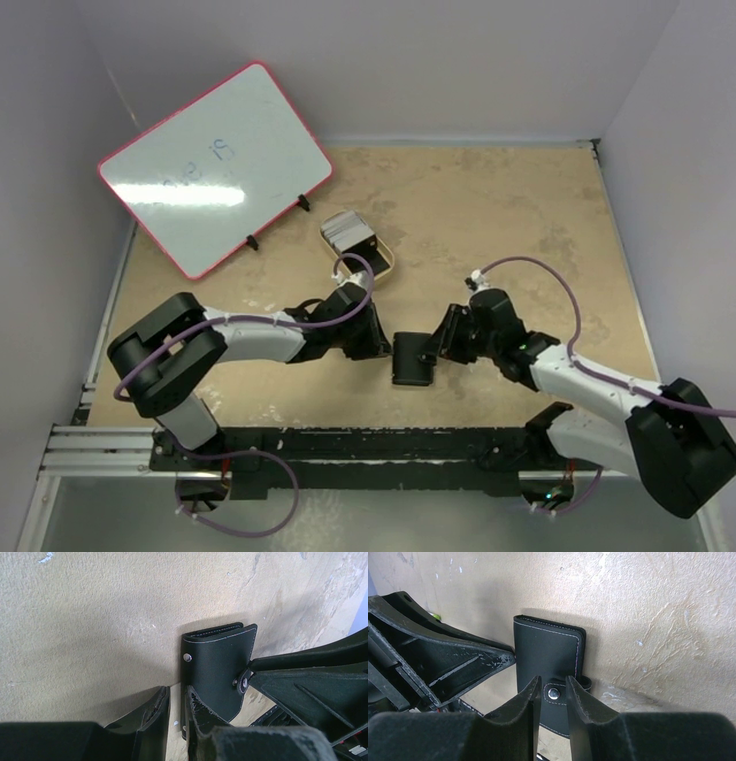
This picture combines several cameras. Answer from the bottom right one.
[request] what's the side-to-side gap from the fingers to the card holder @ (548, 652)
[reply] left: 0.4 centimetres
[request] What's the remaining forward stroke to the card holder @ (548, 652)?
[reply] 2.2 centimetres
